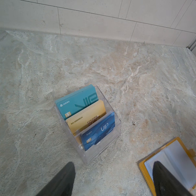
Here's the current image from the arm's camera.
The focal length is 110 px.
How far left/right must the TCP travel to sit in line with the blue card near column 99, row 130?
1) 0.03 meters to the left
2) 0.03 meters to the right
1
how much distance between gripper fingers and the teal card near column 77, row 103
1) 0.03 meters
2) 0.09 meters
3) 0.05 meters
4) 0.16 meters
4
Within 0.04 meters, is the end effector aimed at the gold card near column 87, row 115?
1) Yes
2) No
2
How far the fingers are from the wallet near column 181, row 159?
1) 0.61 meters
2) 0.29 meters
2
tcp to the blue card near column 99, row 130 along the approach axis, how far
1) 0.13 meters
2) 0.41 meters
3) 0.07 meters
4) 0.23 meters
1
